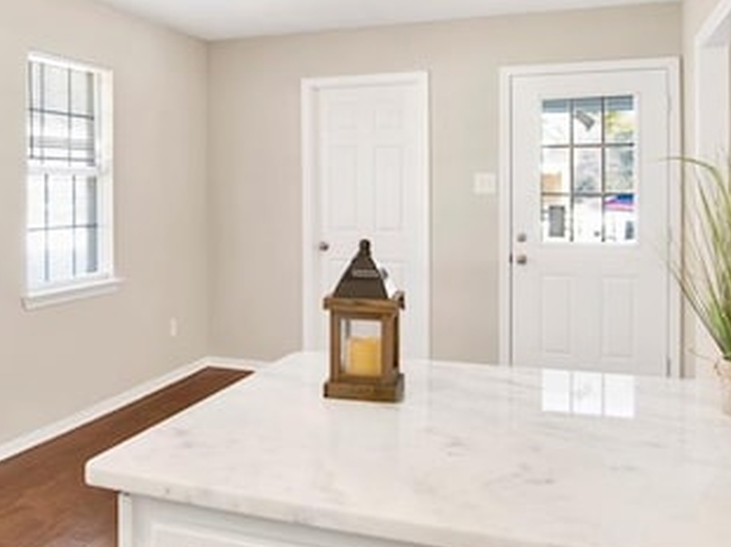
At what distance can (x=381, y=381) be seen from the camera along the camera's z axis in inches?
62.8

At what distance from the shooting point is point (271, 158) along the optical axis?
5.75 m

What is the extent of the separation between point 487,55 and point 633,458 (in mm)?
4344

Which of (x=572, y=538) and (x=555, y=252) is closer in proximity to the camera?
(x=572, y=538)

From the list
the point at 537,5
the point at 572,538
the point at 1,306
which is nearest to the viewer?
the point at 572,538

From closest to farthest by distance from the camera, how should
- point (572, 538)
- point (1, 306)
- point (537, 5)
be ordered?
point (572, 538) < point (1, 306) < point (537, 5)

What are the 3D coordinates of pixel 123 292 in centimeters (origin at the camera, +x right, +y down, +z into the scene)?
(-146, 12, 482)

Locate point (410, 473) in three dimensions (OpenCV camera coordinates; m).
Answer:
(0.06, 0.28, 1.24)

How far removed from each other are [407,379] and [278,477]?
0.64m

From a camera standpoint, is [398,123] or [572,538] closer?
[572,538]

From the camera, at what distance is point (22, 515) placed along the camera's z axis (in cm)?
317

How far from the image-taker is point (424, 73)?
17.8ft

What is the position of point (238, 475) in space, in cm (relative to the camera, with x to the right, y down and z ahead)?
(-18, 29, 119)

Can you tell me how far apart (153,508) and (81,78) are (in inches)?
151

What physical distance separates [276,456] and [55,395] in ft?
10.8

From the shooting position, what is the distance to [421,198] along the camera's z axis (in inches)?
217

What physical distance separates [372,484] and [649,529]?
1.11 ft

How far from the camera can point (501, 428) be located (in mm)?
1471

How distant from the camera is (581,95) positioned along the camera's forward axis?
5248mm

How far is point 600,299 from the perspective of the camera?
534cm

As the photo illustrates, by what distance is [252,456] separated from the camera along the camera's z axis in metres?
1.27

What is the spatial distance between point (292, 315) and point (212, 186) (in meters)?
1.10

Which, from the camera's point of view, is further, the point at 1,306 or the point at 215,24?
the point at 215,24
